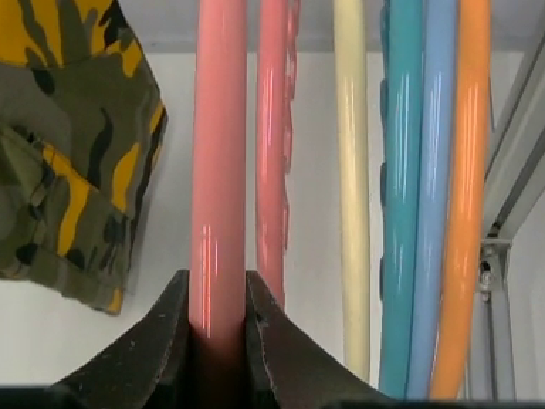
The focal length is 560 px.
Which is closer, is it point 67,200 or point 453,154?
point 453,154

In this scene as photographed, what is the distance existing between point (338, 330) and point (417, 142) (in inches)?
15.80

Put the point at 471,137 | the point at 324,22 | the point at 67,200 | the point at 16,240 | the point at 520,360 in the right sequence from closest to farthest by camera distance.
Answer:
1. the point at 471,137
2. the point at 16,240
3. the point at 67,200
4. the point at 520,360
5. the point at 324,22

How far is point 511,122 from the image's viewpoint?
38.0 cm

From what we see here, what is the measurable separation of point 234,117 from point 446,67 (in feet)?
0.387

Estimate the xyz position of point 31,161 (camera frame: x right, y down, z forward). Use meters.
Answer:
(-0.161, -0.029, 0.360)

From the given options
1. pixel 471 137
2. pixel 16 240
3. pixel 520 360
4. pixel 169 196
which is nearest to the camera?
pixel 471 137

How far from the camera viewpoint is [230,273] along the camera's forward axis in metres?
0.110

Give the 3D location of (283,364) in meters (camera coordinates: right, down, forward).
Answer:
(0.002, 0.024, 0.085)

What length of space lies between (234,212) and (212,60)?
3.5cm

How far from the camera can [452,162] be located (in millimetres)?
209

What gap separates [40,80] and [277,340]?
14.38 inches

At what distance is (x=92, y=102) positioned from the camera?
45.6cm

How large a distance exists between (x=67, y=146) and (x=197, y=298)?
0.343 m

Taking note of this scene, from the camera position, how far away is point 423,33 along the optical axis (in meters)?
0.214

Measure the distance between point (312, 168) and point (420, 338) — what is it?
461 millimetres

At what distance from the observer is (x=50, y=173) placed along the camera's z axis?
14.82 inches

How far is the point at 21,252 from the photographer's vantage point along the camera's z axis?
1.196 feet

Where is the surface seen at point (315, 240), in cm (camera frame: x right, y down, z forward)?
(4.8, 4.1, 62.8)

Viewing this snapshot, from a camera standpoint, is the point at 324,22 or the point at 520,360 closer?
the point at 520,360

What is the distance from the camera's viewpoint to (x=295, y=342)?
0.094 metres

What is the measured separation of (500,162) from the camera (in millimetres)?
417
